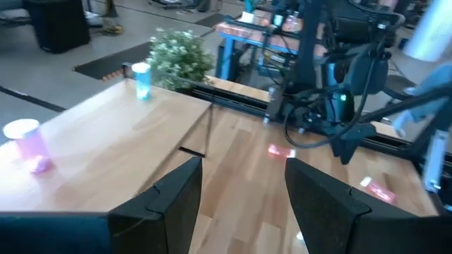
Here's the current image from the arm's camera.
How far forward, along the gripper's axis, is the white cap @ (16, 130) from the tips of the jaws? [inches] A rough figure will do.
5in.
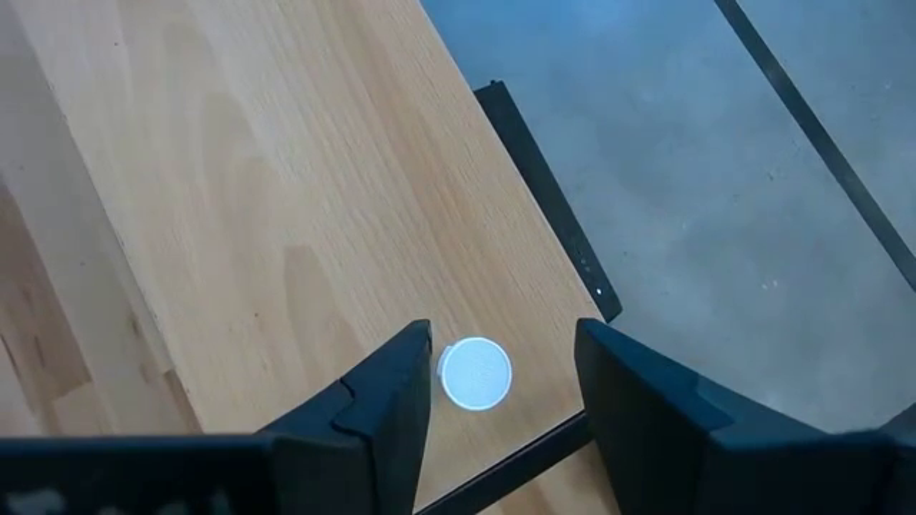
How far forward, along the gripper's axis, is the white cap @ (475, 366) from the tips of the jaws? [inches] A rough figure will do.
2in.
